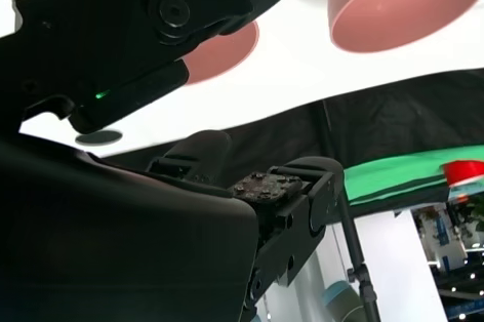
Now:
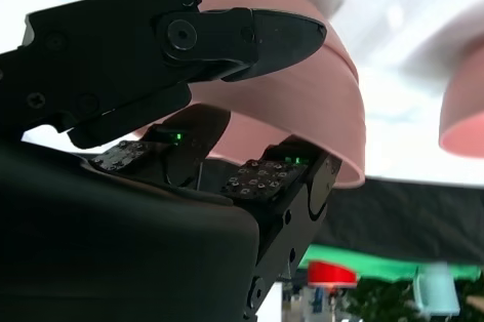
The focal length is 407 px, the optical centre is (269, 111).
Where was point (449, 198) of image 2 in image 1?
out of view
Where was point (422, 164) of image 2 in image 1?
out of view
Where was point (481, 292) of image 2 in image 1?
out of view
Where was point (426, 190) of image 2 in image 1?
out of view
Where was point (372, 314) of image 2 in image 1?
out of view
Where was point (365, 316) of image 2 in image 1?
out of view
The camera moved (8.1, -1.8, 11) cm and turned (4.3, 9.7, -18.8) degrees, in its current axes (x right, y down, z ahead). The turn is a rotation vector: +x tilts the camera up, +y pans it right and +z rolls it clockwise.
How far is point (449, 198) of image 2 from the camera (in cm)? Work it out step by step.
Same point in image 1: out of view, so can't triangulate
Depth by eye ≈ 81.4 cm
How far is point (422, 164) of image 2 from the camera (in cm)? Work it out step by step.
Same point in image 1: out of view, so can't triangulate
Depth by eye ≈ 53.9 cm
